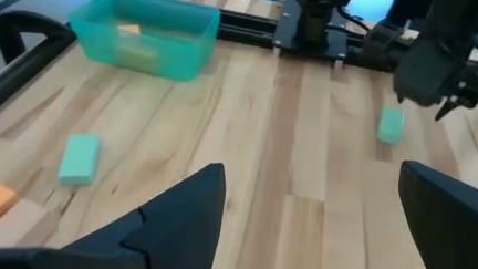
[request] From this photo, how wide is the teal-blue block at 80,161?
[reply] 3.5 cm.
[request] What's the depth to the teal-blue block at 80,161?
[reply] 37.5 cm.
